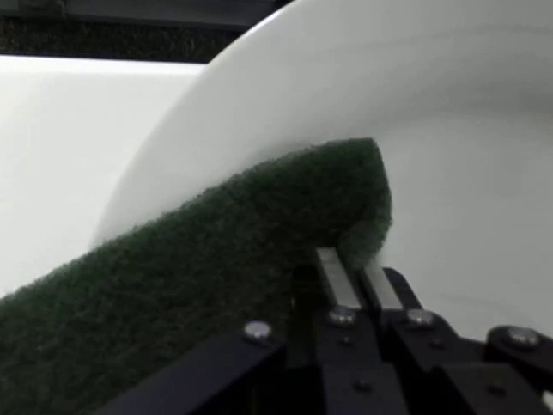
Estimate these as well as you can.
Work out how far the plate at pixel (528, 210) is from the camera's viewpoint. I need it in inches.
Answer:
The depth is 7.6 in.
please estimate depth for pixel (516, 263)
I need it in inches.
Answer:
It's roughly 7.6 in from the lens.
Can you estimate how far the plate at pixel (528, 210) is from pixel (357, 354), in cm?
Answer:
Roughly 10.5 cm in a straight line.
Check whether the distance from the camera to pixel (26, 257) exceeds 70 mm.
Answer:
Yes
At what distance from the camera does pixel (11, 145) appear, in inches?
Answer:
It's roughly 6.5 in from the lens.
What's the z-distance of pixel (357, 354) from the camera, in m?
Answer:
I'd estimate 0.113 m.
